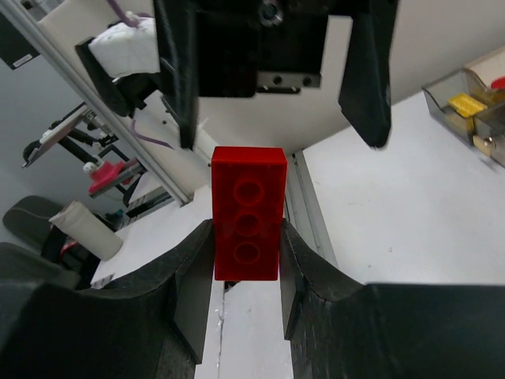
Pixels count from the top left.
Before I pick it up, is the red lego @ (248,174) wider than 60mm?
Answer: no
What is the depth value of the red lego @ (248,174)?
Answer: Relative to the camera, the red lego @ (248,174) sits at a depth of 129mm.
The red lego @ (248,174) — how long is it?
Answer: From one end to the other, the red lego @ (248,174) is roughly 63mm.
